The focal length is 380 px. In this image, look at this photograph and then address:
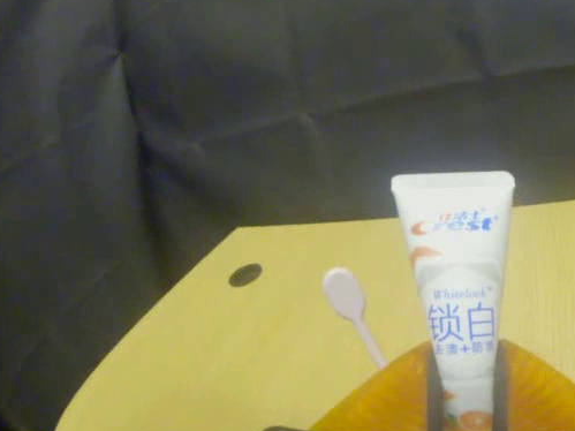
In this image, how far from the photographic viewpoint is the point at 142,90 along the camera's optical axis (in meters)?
0.836

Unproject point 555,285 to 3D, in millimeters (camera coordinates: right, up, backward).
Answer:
(221, -70, -256)

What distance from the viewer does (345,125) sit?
572 mm

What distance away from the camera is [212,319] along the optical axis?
483 millimetres

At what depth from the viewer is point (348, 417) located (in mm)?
91

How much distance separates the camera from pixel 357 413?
0.304 feet

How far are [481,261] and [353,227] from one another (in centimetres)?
46.8

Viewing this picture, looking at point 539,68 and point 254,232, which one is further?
point 254,232

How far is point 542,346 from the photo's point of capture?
21.1 cm

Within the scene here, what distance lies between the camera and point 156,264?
2.826ft

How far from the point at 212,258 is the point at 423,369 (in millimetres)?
638

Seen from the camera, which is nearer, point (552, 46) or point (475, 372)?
point (475, 372)

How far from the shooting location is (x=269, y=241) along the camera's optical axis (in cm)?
66.4

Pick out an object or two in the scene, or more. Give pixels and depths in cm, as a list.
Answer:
- tube (456, 282): 10.2 cm

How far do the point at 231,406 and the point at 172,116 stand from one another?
0.677m

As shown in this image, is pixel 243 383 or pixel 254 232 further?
pixel 254 232

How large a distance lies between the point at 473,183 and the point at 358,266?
35.8 centimetres

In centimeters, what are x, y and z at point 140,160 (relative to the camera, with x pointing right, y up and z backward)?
(-36.2, 13.5, -83.7)
